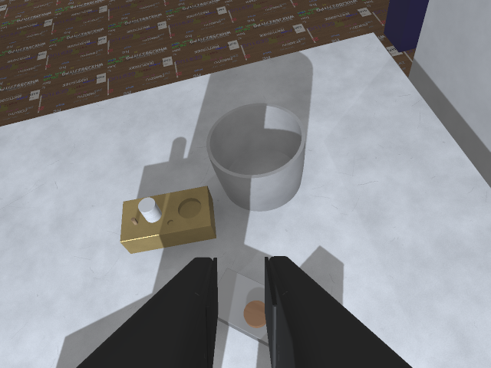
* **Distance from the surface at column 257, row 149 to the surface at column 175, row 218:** 15.1 cm
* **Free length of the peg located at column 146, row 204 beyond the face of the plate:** 2.3 cm
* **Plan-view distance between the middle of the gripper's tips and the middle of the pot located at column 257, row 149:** 24.6 cm
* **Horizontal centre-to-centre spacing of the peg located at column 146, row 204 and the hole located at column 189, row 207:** 4.2 cm
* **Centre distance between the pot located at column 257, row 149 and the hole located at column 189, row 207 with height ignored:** 9.9 cm
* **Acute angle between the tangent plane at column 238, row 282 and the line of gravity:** 90°
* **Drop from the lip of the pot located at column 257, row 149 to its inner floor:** 7.4 cm
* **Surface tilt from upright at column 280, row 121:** 2°
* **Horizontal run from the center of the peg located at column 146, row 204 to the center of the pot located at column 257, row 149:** 13.8 cm
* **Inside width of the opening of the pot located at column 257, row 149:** 10.2 cm
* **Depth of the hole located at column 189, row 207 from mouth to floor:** 0.7 cm
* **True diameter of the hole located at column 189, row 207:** 2.7 cm
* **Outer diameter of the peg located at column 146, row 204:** 1.9 cm
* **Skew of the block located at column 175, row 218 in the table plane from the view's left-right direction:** 8°
